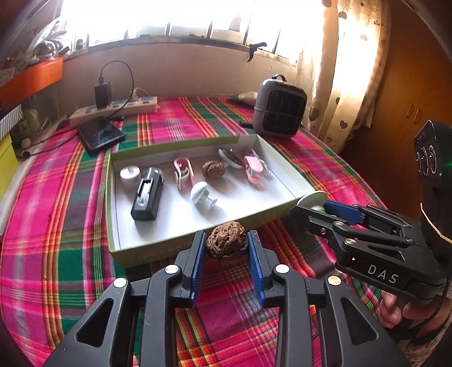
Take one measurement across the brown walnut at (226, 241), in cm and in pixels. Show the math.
Physical span ≈ 2.2 cm
Edge pixels: (221, 224), (231, 255)
Span in pixels = √((231 − 221)² + (255 − 224)²) = 33 px
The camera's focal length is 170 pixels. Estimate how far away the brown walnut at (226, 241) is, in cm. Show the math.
Depth = focal length × physical span ÷ span in pixels = 170 × 2.2 ÷ 33 = 11.3 cm
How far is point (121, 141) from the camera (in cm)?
27.1
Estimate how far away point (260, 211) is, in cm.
16.6
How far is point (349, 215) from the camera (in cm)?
14.1
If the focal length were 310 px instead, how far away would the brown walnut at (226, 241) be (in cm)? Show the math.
Depth = focal length × physical span ÷ span in pixels = 310 × 2.2 ÷ 33 = 20.7 cm
